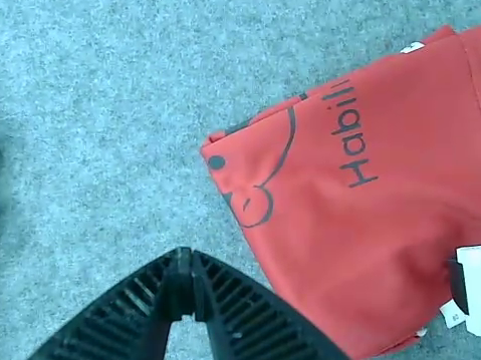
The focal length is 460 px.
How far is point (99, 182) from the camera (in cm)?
28.4
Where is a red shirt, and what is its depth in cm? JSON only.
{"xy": [388, 212], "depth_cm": 26.0}
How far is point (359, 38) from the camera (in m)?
0.281
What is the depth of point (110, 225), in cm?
28.3
